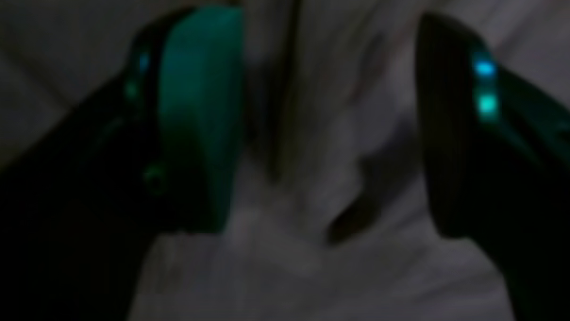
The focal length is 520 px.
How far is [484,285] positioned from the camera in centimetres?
18.3

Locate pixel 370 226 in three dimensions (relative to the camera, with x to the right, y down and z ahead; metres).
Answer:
(0.028, 0.021, 0.171)

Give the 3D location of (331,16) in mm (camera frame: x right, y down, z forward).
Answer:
(13, -41, 143)

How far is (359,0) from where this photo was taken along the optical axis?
142 millimetres

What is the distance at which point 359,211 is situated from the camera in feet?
0.55

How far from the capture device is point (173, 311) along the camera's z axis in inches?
6.87

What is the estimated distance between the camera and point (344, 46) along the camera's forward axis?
0.485 ft

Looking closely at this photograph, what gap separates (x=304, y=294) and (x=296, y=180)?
39 millimetres

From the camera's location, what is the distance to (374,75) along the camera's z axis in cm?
15.2

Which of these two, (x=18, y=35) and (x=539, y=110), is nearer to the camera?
(x=539, y=110)

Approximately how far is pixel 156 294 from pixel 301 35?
0.09 metres

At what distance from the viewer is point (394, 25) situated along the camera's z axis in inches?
5.73

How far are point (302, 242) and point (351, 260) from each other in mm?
18

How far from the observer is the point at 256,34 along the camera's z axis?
0.15m

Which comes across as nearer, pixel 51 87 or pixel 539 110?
pixel 539 110

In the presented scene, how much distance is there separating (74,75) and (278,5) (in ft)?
0.20

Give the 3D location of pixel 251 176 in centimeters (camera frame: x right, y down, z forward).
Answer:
(-1.0, 0.4, 16.4)

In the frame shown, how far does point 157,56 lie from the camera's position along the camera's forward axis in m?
0.08

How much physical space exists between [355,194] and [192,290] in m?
0.06

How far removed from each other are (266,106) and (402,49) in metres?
0.04
